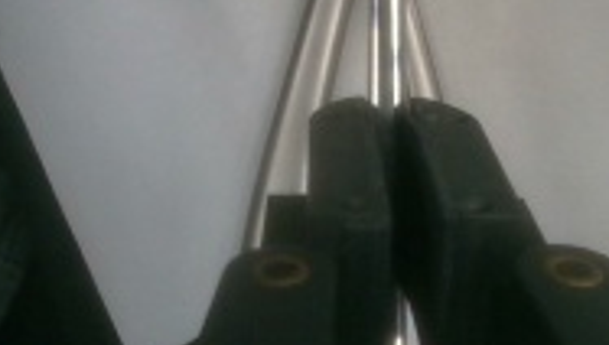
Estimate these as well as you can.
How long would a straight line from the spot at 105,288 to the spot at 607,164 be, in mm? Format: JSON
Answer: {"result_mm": 132}
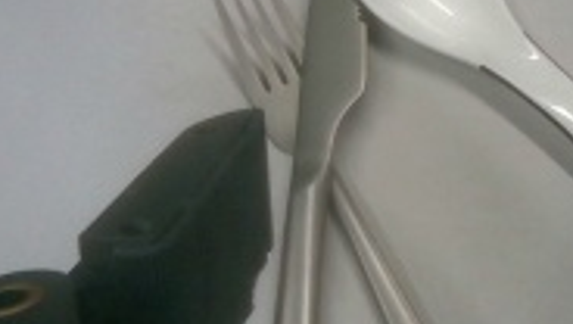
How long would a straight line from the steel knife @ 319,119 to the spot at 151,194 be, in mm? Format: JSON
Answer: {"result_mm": 125}
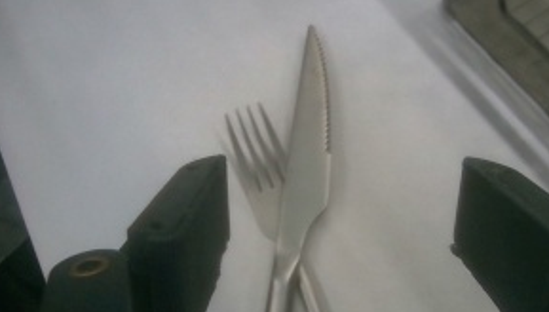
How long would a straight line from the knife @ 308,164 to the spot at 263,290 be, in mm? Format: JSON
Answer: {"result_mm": 59}
